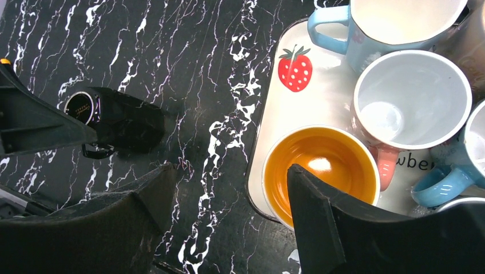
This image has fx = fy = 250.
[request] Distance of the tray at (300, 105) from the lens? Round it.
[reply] The image puts the tray at a depth of 0.32 m.
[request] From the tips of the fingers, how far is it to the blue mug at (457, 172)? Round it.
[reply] Measured from the fingertips, the blue mug at (457, 172) is 0.18 m away.
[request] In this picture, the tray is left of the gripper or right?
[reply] In the photo, the tray is found to the right of the gripper.
